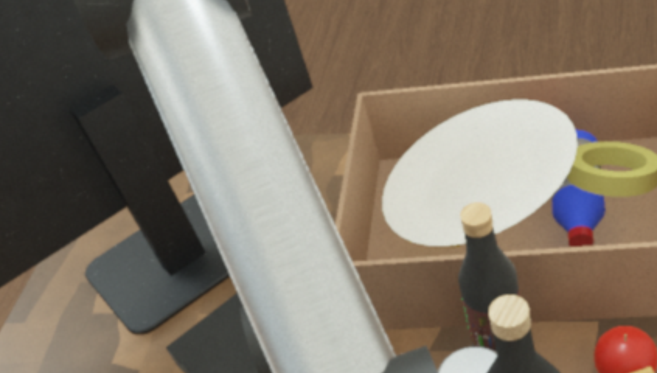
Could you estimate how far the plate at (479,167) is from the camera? 1088mm
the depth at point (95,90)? 1042mm
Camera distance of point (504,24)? 2784mm
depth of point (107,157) 1059mm
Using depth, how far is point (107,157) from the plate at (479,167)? 433mm
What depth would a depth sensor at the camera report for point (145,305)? 1170mm
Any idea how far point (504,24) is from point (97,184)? 1940mm
